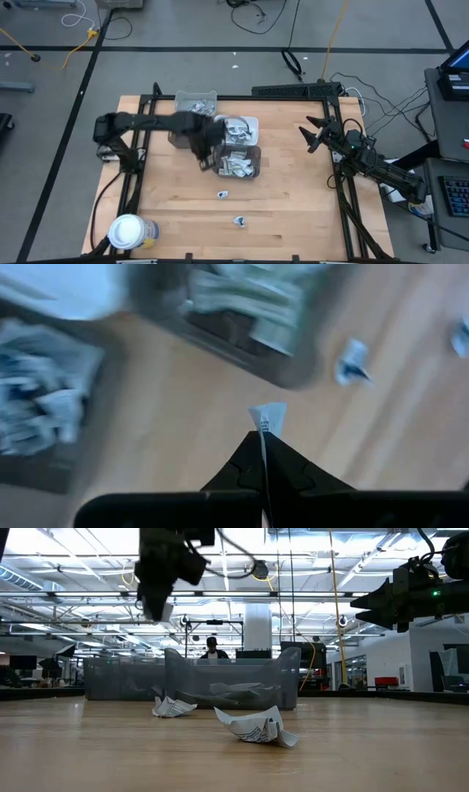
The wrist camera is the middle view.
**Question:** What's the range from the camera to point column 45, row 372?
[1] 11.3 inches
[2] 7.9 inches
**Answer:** [2] 7.9 inches

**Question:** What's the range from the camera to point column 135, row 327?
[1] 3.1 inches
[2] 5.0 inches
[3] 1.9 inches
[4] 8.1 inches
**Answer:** [4] 8.1 inches

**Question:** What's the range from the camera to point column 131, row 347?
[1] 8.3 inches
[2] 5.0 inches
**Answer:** [1] 8.3 inches

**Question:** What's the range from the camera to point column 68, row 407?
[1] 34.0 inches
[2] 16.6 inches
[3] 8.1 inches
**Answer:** [3] 8.1 inches

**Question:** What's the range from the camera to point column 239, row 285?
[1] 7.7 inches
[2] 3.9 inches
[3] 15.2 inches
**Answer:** [1] 7.7 inches

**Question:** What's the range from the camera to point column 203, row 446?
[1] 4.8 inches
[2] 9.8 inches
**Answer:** [2] 9.8 inches

